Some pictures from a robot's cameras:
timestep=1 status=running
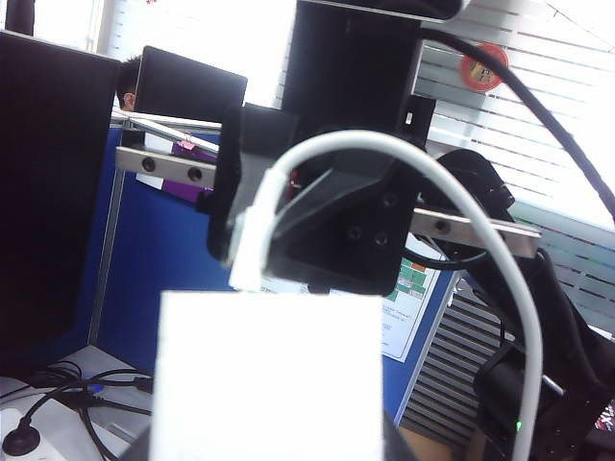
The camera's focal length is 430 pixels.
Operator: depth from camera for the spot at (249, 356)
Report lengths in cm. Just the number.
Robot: 10.1
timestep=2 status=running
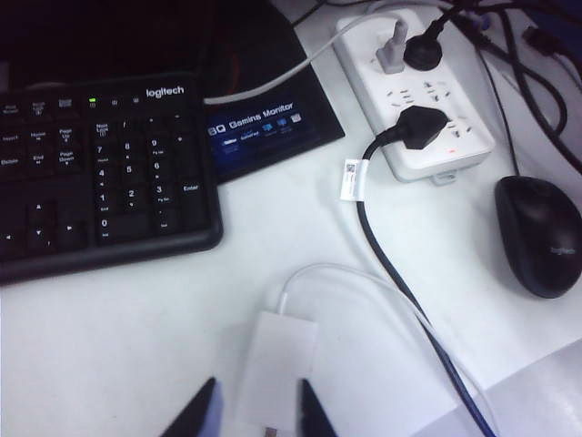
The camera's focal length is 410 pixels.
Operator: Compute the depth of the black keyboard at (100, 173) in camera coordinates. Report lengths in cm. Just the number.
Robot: 30.1
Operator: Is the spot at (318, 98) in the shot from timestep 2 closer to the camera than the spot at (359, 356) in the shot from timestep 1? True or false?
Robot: False.
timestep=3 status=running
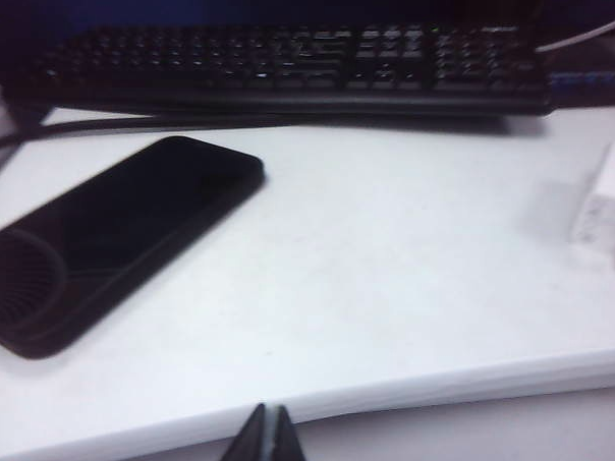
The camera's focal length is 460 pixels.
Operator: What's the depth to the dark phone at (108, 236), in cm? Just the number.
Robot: 23.4
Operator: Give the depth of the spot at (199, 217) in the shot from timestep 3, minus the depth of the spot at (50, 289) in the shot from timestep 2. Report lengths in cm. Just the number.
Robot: -5.3
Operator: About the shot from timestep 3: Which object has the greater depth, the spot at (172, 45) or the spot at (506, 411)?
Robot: spot at (172, 45)
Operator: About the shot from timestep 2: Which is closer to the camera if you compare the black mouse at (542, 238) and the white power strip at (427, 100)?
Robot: black mouse
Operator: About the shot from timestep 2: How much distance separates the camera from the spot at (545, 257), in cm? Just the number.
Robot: 32.3
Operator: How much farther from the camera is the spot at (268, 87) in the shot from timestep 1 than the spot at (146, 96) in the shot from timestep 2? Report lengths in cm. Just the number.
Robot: 161.6
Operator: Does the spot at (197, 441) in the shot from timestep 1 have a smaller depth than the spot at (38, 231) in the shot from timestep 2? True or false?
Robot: True.
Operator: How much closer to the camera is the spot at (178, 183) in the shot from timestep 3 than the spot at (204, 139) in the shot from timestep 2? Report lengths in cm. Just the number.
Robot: 5.2
